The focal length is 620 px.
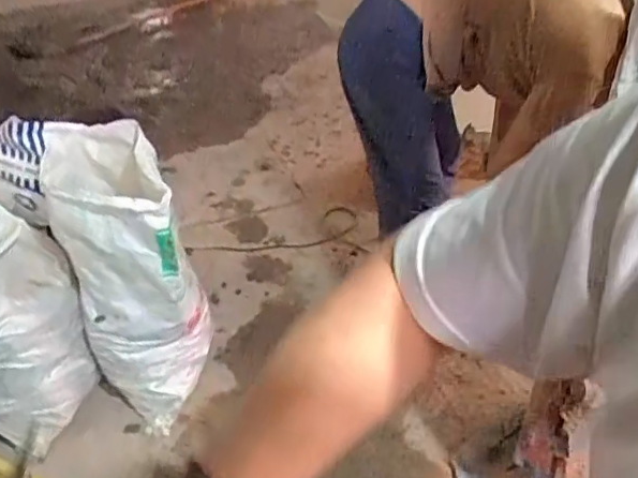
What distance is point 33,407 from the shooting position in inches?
55.58

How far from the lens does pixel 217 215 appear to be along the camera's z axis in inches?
86.02

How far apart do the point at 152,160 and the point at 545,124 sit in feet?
3.44

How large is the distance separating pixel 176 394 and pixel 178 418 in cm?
5.7

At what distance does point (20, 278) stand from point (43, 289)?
0.05m

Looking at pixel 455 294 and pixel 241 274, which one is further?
pixel 241 274

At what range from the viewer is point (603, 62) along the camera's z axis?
192.3 cm

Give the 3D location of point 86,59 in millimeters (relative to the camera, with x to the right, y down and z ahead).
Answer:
(-1012, -781, 2656)

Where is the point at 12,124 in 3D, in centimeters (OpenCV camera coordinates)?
(-66.0, -24.6, 131.0)

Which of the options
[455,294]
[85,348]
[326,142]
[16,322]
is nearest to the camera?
[455,294]

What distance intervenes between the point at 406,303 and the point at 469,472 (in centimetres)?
113.7

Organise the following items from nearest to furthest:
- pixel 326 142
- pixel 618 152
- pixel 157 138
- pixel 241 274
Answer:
1. pixel 618 152
2. pixel 241 274
3. pixel 326 142
4. pixel 157 138

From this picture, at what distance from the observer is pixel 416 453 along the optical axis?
4.747 ft

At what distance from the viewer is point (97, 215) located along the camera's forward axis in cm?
118.3

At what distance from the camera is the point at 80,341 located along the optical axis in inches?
55.29

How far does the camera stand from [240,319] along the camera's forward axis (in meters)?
1.81

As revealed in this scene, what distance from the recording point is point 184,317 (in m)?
1.37

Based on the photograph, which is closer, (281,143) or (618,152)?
(618,152)

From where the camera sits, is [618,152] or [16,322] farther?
[16,322]

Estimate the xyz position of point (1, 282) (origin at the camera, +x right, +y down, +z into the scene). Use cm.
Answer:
(-67.0, 9.2, 128.4)

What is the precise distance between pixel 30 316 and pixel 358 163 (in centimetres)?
139.0

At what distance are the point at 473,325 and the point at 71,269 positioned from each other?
1.22 metres

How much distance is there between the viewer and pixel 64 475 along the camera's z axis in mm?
1463
